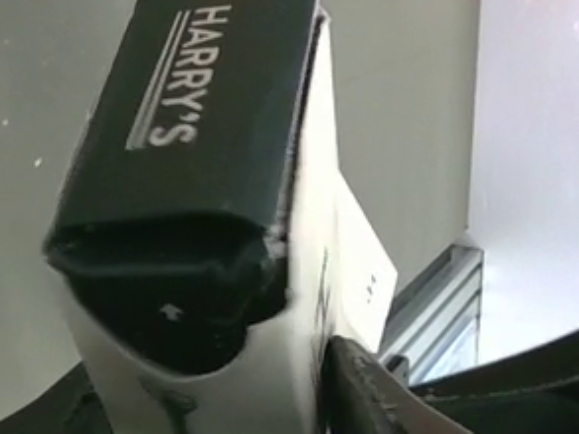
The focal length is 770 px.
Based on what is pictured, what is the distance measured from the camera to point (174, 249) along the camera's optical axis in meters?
0.09

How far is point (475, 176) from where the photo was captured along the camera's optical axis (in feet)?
2.53

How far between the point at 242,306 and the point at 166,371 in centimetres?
1.7

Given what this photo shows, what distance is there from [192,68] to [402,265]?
0.52m

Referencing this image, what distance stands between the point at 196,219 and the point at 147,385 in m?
0.03

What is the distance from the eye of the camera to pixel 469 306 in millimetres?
788

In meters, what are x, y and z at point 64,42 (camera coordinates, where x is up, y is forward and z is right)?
(0.063, 0.275, -0.081)

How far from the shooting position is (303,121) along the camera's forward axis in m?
0.10

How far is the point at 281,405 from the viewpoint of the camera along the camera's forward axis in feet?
0.34

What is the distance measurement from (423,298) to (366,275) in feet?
0.77

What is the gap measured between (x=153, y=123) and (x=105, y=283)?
0.02 m

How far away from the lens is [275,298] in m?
0.09

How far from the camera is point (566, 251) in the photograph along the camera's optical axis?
75.2 cm

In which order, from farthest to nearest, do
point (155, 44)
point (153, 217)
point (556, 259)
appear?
point (556, 259) → point (155, 44) → point (153, 217)

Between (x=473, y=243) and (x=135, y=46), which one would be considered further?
(x=473, y=243)

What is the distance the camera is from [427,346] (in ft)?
2.27

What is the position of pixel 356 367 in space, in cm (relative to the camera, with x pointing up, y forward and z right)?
(-2.4, 12.4, 1.1)

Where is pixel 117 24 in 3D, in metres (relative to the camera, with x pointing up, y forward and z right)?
(0.074, 0.298, -0.067)

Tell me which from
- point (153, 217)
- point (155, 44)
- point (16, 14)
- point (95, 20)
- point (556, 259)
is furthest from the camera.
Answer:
point (556, 259)

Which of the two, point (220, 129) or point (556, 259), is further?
point (556, 259)

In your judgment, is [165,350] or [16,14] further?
[16,14]

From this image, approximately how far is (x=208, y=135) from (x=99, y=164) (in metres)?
0.01

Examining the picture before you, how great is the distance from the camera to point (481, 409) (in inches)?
8.05
